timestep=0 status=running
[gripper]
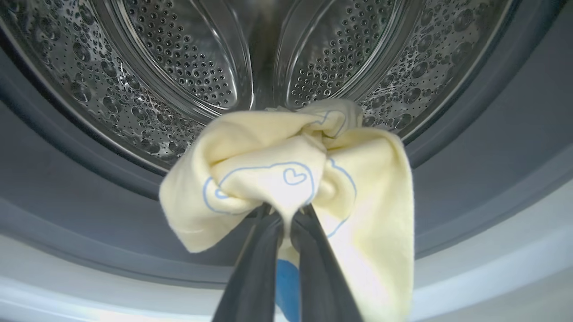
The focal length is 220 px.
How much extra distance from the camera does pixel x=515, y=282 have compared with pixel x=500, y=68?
~3.7 cm

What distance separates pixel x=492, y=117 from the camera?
~11.2 cm

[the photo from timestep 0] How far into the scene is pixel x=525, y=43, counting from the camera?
~10.1 cm

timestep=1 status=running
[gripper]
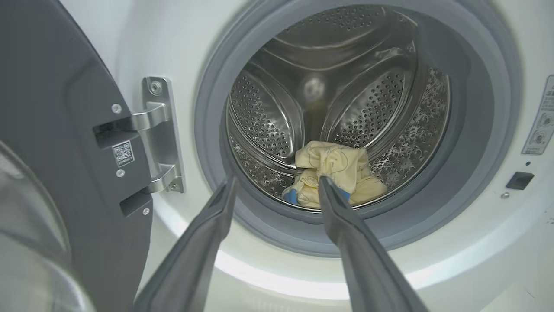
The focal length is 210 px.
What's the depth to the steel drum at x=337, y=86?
~49.8 cm

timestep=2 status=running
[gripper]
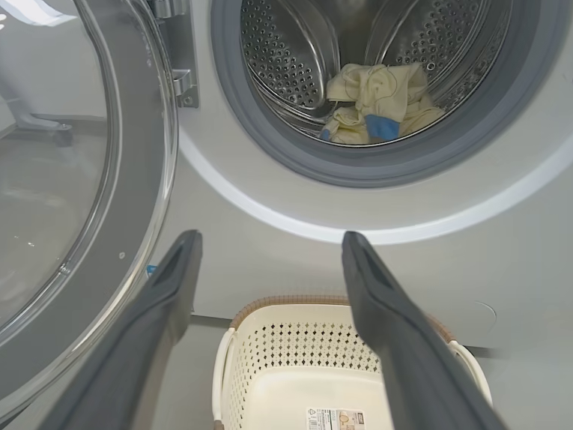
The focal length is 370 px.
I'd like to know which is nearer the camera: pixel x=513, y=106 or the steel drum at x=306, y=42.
pixel x=513, y=106

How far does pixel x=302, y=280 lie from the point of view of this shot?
~54.1 cm

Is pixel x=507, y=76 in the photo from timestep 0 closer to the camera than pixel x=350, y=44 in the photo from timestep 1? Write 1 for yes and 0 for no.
1

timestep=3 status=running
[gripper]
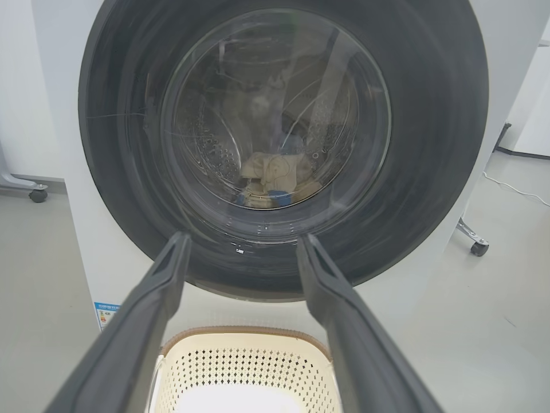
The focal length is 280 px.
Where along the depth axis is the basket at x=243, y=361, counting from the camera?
~52.9 cm

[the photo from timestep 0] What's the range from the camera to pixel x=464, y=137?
~12.5 cm

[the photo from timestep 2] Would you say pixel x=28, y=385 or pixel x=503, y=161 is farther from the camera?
pixel x=503, y=161

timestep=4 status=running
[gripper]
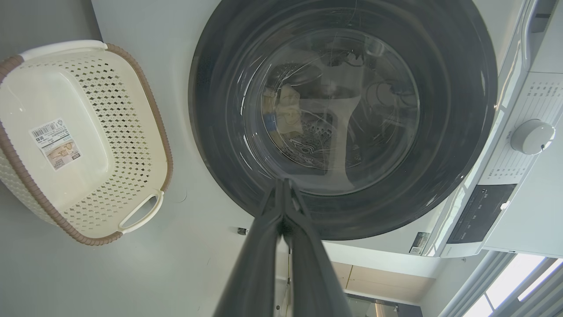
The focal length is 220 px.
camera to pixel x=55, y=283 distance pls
~40.6 cm

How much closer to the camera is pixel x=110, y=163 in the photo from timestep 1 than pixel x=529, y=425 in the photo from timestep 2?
38.2 cm

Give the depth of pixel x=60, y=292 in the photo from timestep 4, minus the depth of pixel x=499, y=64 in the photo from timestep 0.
30.1 cm

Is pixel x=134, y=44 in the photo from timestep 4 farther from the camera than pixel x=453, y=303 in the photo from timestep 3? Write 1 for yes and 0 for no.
0

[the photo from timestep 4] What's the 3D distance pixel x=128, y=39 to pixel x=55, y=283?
~50.2 cm

